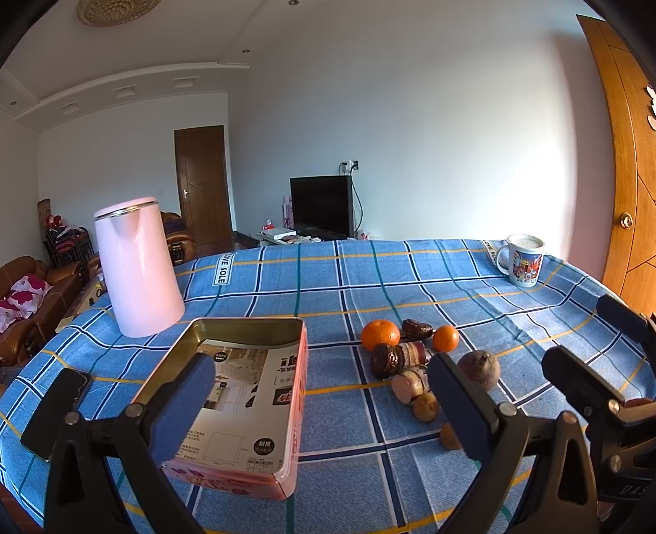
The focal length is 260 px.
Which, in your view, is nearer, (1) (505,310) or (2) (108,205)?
(1) (505,310)

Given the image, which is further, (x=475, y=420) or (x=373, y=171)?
(x=373, y=171)

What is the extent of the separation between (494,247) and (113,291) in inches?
31.46

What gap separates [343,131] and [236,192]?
2.778 metres

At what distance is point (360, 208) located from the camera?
185.0cm

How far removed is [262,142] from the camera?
2.856 meters

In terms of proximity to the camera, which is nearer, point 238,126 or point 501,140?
point 501,140

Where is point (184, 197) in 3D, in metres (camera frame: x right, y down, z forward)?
(-2.345, -1.181, 3.647)

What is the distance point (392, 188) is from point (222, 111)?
3734 mm

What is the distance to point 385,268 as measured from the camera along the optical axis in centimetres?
50.1

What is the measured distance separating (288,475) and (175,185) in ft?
14.426

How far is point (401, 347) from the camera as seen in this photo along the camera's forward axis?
25.8 cm

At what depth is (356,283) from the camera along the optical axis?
1.555 feet

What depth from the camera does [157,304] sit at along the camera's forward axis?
0.342m

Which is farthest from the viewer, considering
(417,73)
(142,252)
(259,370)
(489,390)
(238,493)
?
(417,73)

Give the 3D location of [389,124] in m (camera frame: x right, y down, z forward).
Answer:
(0.396, -0.917, 1.437)

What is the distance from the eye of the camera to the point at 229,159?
13.021 feet

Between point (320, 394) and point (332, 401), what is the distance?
17 mm

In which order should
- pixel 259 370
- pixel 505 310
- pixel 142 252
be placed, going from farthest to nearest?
pixel 505 310 > pixel 142 252 > pixel 259 370

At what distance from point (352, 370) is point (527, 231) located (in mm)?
1217

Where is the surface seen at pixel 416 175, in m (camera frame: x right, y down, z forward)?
(0.530, -0.551, 1.406)

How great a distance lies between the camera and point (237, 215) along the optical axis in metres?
4.166

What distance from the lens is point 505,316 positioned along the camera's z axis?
13.15 inches
